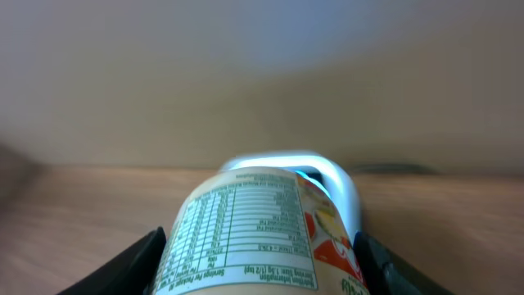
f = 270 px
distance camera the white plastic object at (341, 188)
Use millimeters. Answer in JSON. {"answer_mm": 137}
